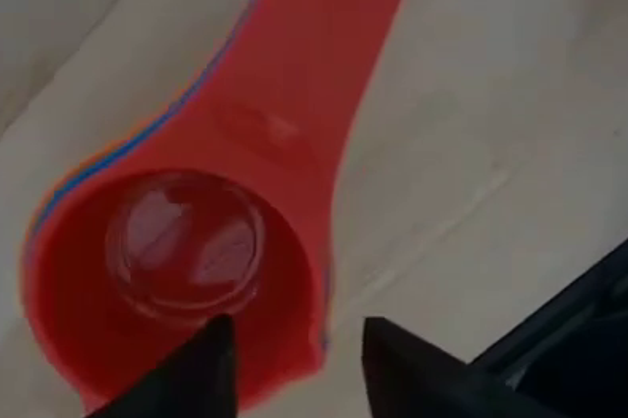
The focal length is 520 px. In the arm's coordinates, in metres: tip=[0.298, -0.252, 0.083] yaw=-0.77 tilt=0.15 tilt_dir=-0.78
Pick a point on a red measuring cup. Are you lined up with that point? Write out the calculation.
Red measuring cup: at (182, 232)
Going straight down, the gripper lands at: (281, 284)
Error right in the picture ≈ -0.026 m
Error up in the picture ≈ 0.010 m
Picture right, in the arm's axes = (cos(yaw), sin(yaw)) = (cos(-0.77), sin(-0.77)) = (0.718, -0.696)
Picture up, in the arm's axes = (-sin(yaw), cos(yaw)) = (0.696, 0.718)
Move = error right · picture right + error up · picture up = -0.026 · (0.718, -0.696) + 0.010 · (0.696, 0.718) = (-0.012, 0.025) m
New position = tip + move = (0.298, -0.252) + (-0.012, 0.025) = (0.286, -0.227) m
Distance to move = √((-0.012)² + 0.025²) = 0.028 m
Lined up (within 0.02 m)? 0.028 ≥ 0.02, so no
